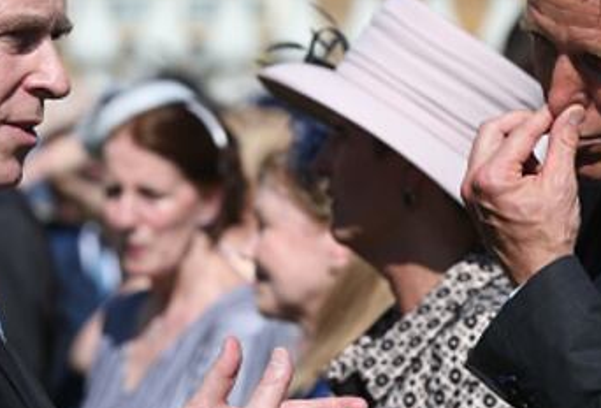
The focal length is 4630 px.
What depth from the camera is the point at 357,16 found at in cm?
2297

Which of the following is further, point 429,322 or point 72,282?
point 72,282

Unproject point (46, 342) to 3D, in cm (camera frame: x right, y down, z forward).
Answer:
(-84, 46, 1539)

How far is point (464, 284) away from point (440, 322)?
0.56ft

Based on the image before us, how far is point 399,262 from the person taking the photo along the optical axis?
321 inches

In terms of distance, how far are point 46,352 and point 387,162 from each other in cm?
735

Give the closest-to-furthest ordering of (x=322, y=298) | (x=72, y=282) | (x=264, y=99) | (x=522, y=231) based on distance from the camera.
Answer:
(x=522, y=231) → (x=322, y=298) → (x=264, y=99) → (x=72, y=282)

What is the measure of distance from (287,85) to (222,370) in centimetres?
173

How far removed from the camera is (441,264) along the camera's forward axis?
8124 mm

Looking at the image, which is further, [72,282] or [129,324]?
[72,282]

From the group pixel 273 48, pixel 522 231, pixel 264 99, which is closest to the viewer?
pixel 522 231

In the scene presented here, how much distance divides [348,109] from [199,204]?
14.4 ft

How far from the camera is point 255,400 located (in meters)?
5.96

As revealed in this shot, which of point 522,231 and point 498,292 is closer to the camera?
point 522,231

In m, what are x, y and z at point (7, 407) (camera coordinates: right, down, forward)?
(-0.37, 0.25, 5.78)

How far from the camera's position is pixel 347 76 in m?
8.07

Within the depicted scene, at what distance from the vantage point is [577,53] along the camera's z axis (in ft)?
21.1

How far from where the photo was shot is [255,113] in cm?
1452

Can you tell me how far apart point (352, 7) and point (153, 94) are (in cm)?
1073

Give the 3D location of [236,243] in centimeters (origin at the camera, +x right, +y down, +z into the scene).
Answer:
(-18, 11, 1302)

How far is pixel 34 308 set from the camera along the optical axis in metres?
15.1

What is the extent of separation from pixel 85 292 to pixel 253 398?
459 inches

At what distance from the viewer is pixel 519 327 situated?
5956 millimetres
